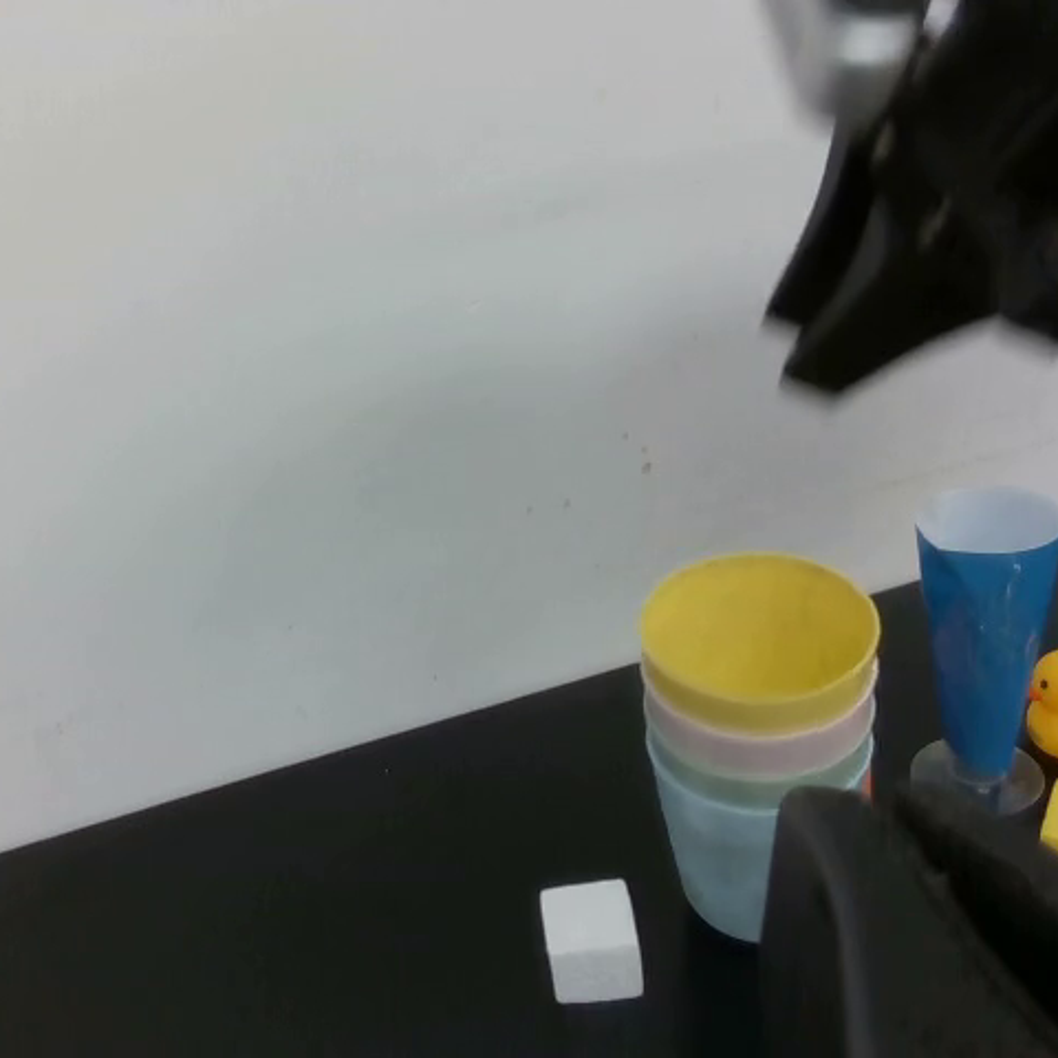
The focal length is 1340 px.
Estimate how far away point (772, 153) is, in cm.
61.7
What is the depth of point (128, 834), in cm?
66.1
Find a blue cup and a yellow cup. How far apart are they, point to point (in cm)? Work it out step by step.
Blue cup: pixel (988, 541), depth ~ 53.2 cm
Yellow cup: pixel (759, 640), depth ~ 50.1 cm
Gap in the image plane ~ 10.5 cm
Depth gap = 53.2 - 50.1 = 3.1 cm
Total distance = sqrt(gap in the image plane**2 + depth gap**2) = sqrt(10.5**2 + 3.1**2) = 10.9 cm
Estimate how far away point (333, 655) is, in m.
0.67
